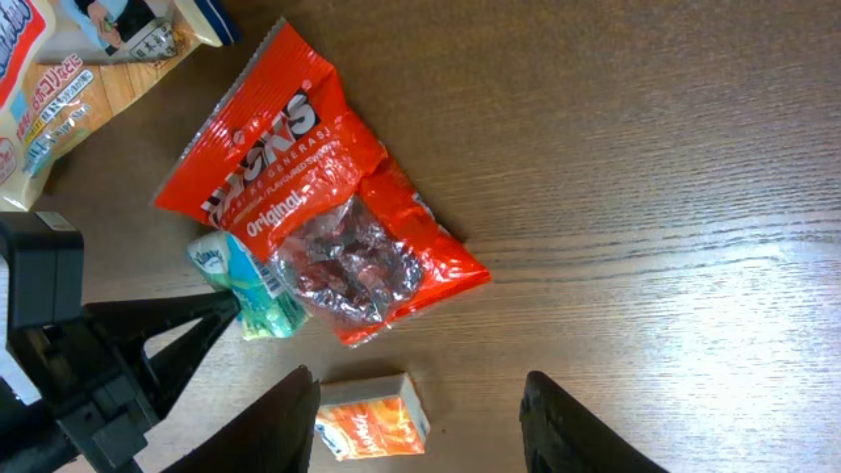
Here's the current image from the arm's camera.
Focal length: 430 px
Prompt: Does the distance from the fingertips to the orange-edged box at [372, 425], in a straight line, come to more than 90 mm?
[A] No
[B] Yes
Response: B

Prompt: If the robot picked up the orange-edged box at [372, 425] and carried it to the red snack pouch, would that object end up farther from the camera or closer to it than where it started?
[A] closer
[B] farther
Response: A

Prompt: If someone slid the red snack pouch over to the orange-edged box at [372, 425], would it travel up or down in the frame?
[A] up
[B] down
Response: B

